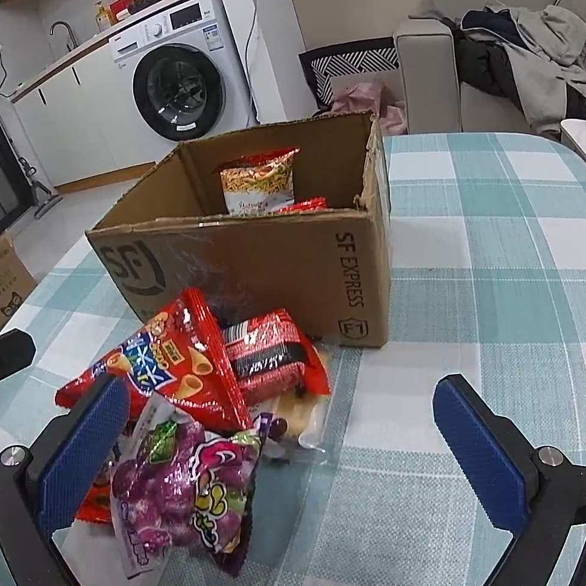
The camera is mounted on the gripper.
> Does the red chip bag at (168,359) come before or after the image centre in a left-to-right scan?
Before.
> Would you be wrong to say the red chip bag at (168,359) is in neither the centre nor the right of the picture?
No.
